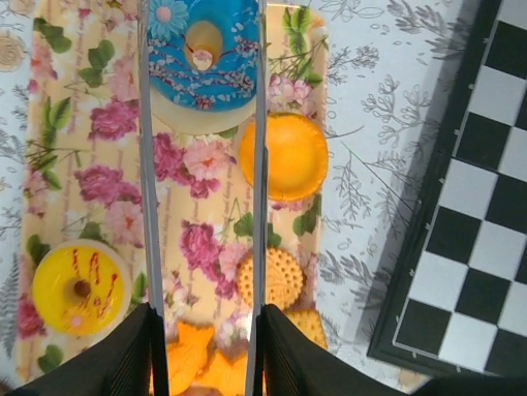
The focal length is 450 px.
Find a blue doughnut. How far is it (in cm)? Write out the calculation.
Location: (216, 90)
Edge pixels: (150, 55), (256, 55)
Apparent span = 256 − 150 = 106 px
Real span ≈ 3.9 cm
Distance = focal length × real span ÷ apparent span = 450 × 3.9 ÷ 106 = 16.6 cm
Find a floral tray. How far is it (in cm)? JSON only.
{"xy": [82, 199], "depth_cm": 32.8}
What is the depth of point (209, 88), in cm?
16.2
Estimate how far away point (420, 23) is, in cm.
33.9
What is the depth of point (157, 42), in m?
0.162
